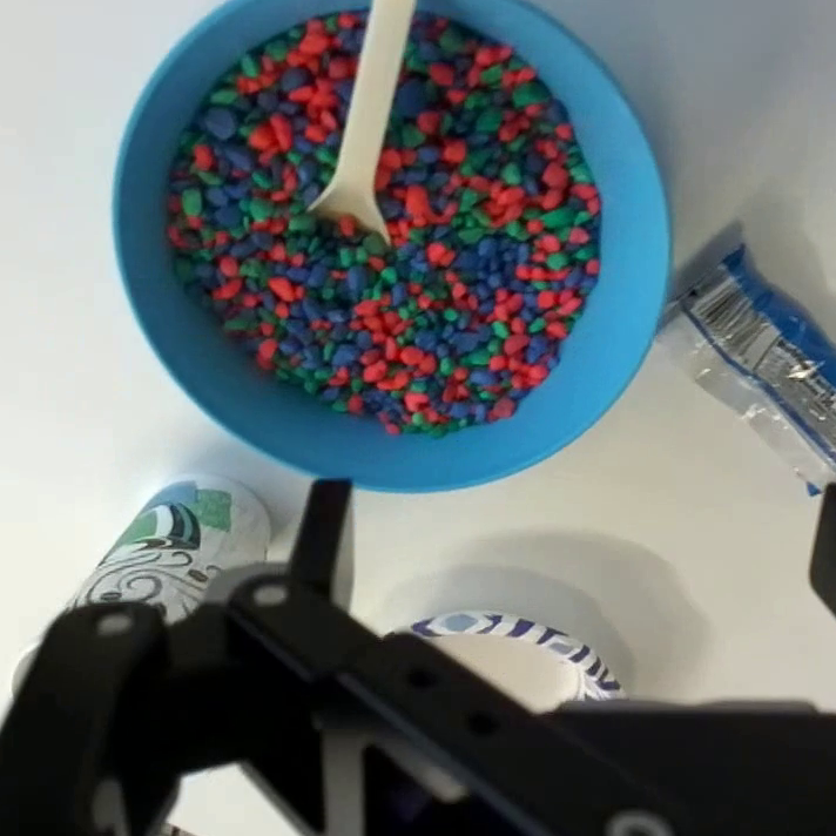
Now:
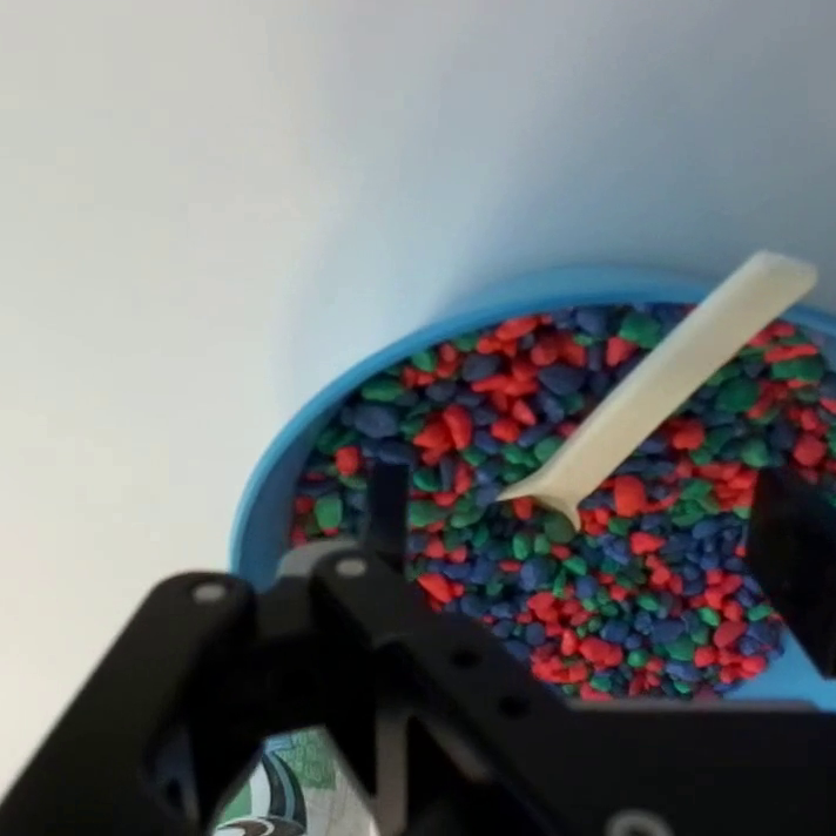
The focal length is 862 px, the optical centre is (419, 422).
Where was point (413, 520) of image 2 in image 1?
[256, 215]
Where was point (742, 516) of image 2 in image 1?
[514, 236]
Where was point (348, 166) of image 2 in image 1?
out of view
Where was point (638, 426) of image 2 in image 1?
[382, 87]
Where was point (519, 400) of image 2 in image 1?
[324, 110]
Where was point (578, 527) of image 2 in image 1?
[389, 242]
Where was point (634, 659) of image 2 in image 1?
[445, 367]
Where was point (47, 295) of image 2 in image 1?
[2, 75]
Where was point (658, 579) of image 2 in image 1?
[456, 293]
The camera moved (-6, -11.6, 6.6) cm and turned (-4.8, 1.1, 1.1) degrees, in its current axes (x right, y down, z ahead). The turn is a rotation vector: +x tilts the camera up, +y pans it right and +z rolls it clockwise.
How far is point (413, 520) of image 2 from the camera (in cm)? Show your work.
In image 1: (256, 215)
Lens distortion: small
Without the rotation = (256, 215) rotated by (4.8, -1.1, -1.1) degrees = (230, 139)
Parallax in y = 139 - 520 = -381 px
Pixels from centre = 139 - 422 = -283 px
Depth = (focal length * move down - pixels from centre * move ahead) / parallax = (862 * (-11.6) - (-283) * 6.6) / (-381) = (-9999.2 - (-1867.8)) / (-381) = -8131.4 / (-381) = 21.3 cm
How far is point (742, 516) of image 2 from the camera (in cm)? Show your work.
In image 1: (514, 236)
Lens distortion: small
Without the rotation = (514, 236) rotated by (4.8, -1.1, -1.1) degrees = (495, 158)
Parallax in y = 158 - 516 = -358 px
Pixels from centre = 158 - 422 = -264 px
Depth = (focal length * move down - pixels from centre * move ahead) / parallax = (862 * (-11.6) - (-264) * 6.6) / (-358) = (-9999.2 - (-1742.4)) / (-358) = -8256.8 / (-358) = 23.1 cm
